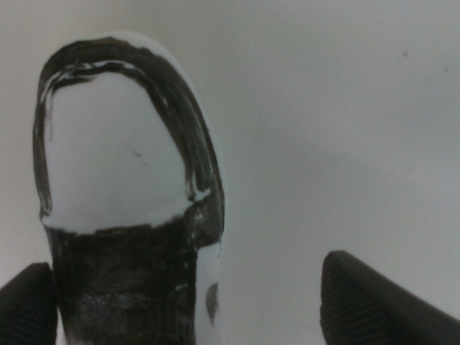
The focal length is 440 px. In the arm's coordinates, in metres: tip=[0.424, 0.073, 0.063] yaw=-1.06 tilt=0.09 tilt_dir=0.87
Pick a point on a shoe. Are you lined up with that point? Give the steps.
Shoe: at (135, 236)
Going straight down, the gripper lands at: (196, 286)
Offset right in the image: about -0.013 m
Offset up in the image: about 0.021 m
Image right, in the arm's axes = (cos(yaw), sin(yaw)) = (cos(-1.06), sin(-1.06)) = (0.489, -0.872)
Image up, in the arm's axes = (-sin(yaw), cos(yaw)) = (0.872, 0.489)
Move = offset right * image right + offset up * image up = -0.013 * (0.489, -0.872) + 0.021 * (0.872, 0.489) = (0.012, 0.022) m
New position = tip + move = (0.424, 0.073) + (0.012, 0.022) = (0.436, 0.095) m
Distance to move = sqrt(0.012^2 + 0.022^2) = 0.025 m
Lined up (within 0.02 m)? 0.025 >= 0.02, so no
